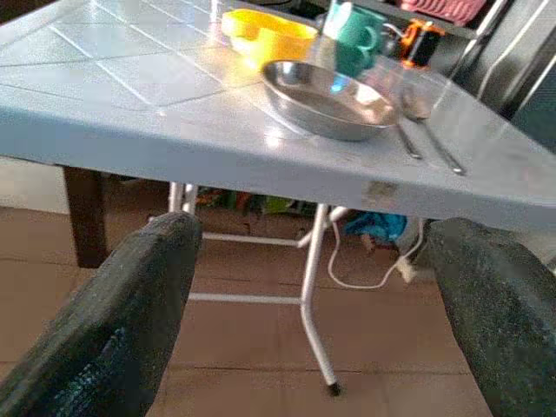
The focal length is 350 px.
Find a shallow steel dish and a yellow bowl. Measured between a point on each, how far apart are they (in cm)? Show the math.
Shallow steel dish: pixel (328, 103), depth ≈ 44.0 cm
Yellow bowl: pixel (265, 38), depth ≈ 42.7 cm
Difference across the image ≈ 10.9 cm
Depth difference = 44.0 - 42.7 = 1.3 cm
Distance = √(difference across the image² + depth difference²) = √(10.9² + 1.3²) = 11.0 cm
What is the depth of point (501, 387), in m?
0.07
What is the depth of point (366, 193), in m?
0.35
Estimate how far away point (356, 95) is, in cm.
44.9
